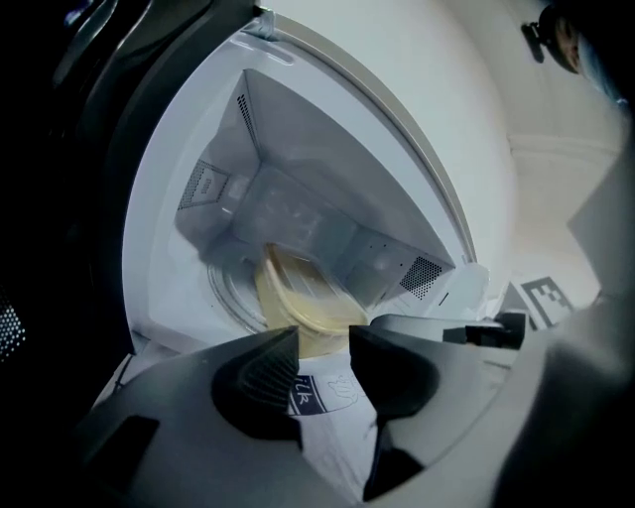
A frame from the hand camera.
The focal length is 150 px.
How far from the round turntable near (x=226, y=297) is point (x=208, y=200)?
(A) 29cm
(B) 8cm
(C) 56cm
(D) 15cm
D
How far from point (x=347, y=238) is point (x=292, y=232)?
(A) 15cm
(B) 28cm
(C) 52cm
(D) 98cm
A
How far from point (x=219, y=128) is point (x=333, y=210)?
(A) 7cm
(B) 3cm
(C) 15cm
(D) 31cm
D
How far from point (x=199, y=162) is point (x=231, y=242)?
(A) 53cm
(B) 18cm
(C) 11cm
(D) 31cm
B
